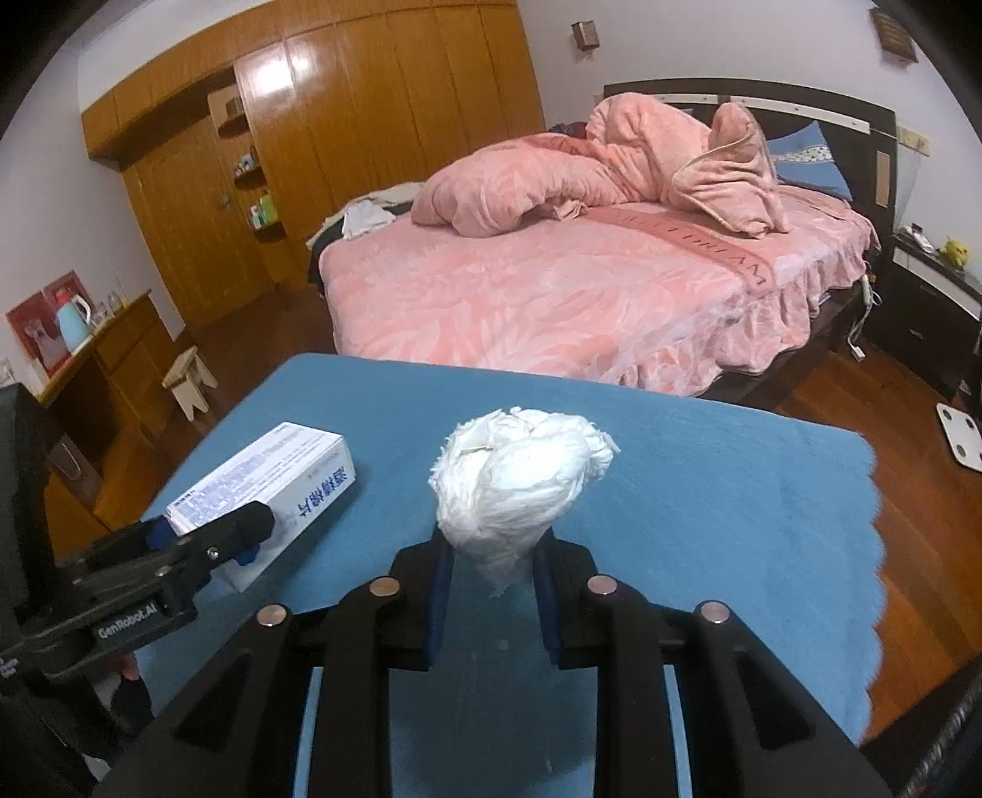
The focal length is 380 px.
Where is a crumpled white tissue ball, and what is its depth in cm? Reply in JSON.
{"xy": [522, 473], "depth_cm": 9.2}
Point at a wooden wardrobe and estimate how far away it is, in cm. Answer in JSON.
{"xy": [344, 142], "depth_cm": 203.5}
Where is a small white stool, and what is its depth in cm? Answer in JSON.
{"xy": [191, 381], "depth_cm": 140.2}
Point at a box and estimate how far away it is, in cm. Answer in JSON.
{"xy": [264, 479], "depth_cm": 16.5}
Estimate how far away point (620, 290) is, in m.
0.50
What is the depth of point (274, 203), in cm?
209.1
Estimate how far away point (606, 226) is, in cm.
71.5
